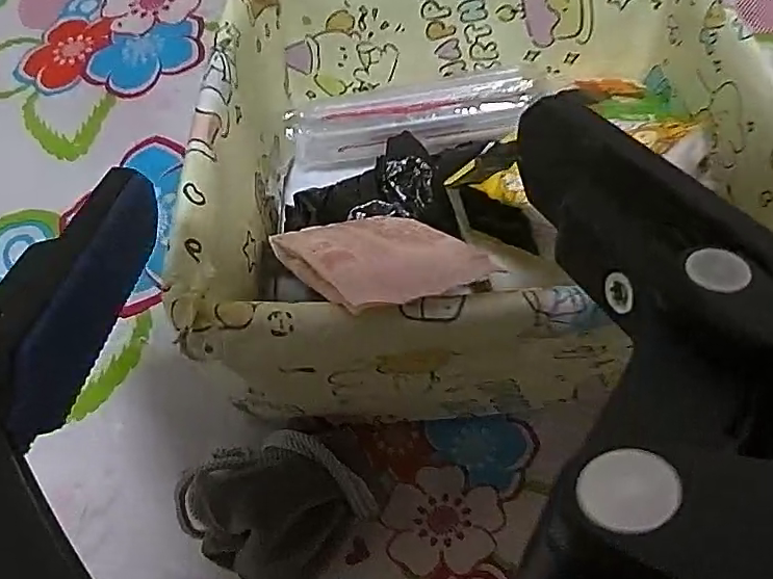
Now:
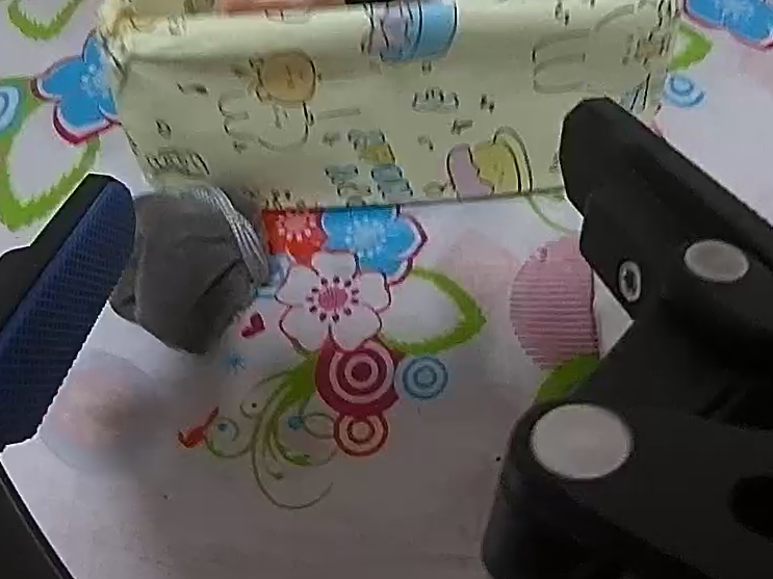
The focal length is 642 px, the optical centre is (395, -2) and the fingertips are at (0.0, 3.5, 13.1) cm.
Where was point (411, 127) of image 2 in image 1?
[547, 371]
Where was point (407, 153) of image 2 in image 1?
[535, 386]
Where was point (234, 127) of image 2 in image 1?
[344, 391]
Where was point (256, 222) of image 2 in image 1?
[363, 464]
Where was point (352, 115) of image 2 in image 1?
[484, 374]
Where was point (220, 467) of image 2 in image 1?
out of view
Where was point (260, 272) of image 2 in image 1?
[367, 510]
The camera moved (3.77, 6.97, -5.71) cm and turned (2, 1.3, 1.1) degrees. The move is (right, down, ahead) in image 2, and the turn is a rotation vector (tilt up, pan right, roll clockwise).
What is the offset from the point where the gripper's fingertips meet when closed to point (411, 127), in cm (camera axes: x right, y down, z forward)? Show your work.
Same point in image 1: (547, 371)
Lens distortion: too large to triangulate
Estimated depth: about 21.4 cm
Right of the camera = (x - centre x) * depth / focal length = (411 - 395) * 21.4 / 642 = 0.5 cm
Down from the camera = (y - centre y) * depth / focal length = (127 - (-2)) * 21.4 / 642 = 4.3 cm
From the fingertips = (right, down, depth) - fingertips = (0.5, 4.3, 21.4) - (0.0, 3.5, 13.1) = (0.5, 0.8, 8.3) cm
Between the fingers? no
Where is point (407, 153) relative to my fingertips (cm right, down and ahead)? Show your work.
Same point in image 1: (535, 386)
Lens distortion: too large to triangulate
Estimated depth: about 22.1 cm
Right of the camera = (x - centre x) * depth / focal length = (407 - 395) * 22.1 / 642 = 0.4 cm
Down from the camera = (y - centre y) * depth / focal length = (153 - (-2)) * 22.1 / 642 = 5.3 cm
From the fingertips = (right, down, depth) - fingertips = (0.4, 5.3, 22.1) - (0.0, 3.5, 13.1) = (0.4, 1.8, 9.0) cm
Between the fingers? no
